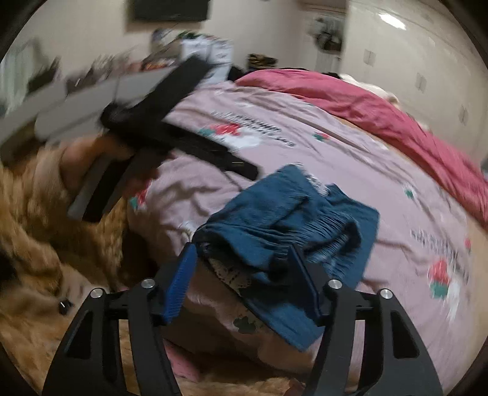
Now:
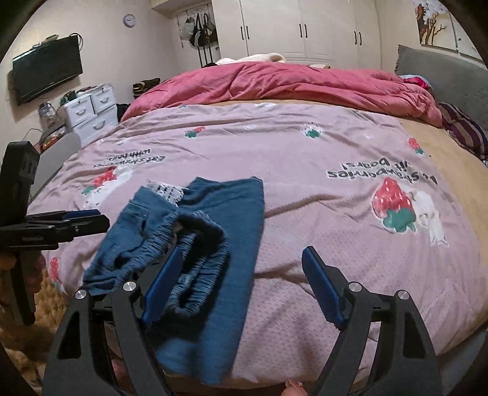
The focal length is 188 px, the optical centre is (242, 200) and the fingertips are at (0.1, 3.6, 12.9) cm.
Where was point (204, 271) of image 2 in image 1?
[339, 262]
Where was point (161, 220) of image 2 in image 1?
[321, 210]
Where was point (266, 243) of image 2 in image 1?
[370, 260]
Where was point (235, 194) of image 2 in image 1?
[362, 215]
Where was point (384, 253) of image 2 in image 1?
[423, 305]
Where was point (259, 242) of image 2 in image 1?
[368, 257]
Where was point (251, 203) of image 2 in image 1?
[371, 227]
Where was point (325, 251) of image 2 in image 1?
[397, 284]
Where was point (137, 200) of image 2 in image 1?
[289, 175]
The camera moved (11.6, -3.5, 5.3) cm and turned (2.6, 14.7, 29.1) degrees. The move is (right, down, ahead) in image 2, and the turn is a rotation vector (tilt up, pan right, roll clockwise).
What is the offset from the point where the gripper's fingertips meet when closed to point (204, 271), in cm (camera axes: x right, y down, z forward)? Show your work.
In image 1: (339, 262)
Lens distortion: too large to triangulate
Depth ≈ 15.4 cm
Right of the camera ≈ -3.3 cm
Down from the camera ≈ 6.3 cm
From the fingertips = (right, down, depth) - fingertips = (-3.3, 6.3, 15.4) - (0.1, 3.6, 12.9) = (-3.4, 2.7, 2.5) cm
Is that point where the fingertips would close? no
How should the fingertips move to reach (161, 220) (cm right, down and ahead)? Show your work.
In image 1: (321, 210)
Lens distortion: too large to triangulate
Depth ≈ 17.4 cm
Right of the camera ≈ -8.1 cm
Down from the camera ≈ 2.0 cm
From the fingertips = (right, down, depth) - fingertips = (-8.1, 2.0, 17.4) - (0.1, 3.6, 12.9) = (-8.2, -1.6, 4.5) cm
Is that point where the fingertips would close? no
